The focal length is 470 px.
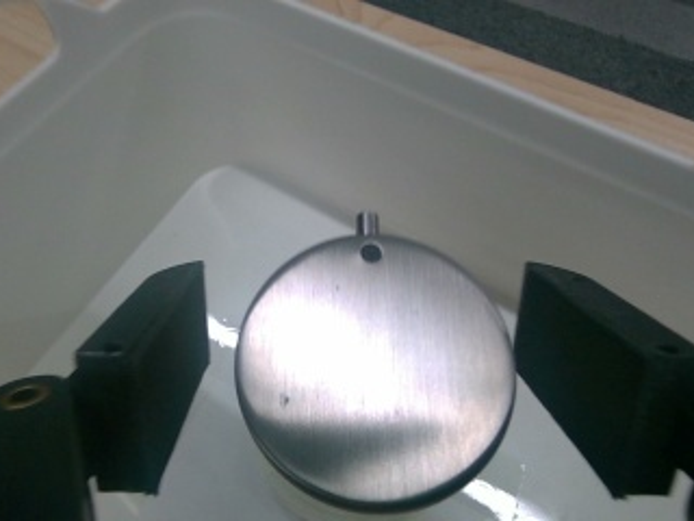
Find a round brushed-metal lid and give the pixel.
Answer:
(378, 367)

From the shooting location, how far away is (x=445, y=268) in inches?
3.70

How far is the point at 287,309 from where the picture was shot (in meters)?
0.089

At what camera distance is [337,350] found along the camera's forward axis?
86 millimetres

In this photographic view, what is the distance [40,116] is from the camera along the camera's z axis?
141mm

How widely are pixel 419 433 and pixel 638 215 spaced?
106 mm

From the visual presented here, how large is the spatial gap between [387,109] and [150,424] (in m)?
0.127

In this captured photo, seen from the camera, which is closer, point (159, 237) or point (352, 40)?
point (352, 40)

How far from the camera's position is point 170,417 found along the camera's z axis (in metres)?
0.077

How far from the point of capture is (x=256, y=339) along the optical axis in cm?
8.6

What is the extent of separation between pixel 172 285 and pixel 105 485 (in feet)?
0.112

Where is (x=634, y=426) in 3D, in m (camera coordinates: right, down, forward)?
(0.042, 0.024, 0.071)

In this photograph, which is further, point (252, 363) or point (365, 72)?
point (365, 72)

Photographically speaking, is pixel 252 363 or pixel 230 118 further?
pixel 230 118

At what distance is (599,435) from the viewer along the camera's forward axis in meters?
0.078

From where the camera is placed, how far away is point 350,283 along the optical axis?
0.092 m

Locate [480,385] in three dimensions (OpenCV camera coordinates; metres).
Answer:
(0.023, 0.022, 0.084)

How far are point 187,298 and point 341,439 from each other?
0.122 feet
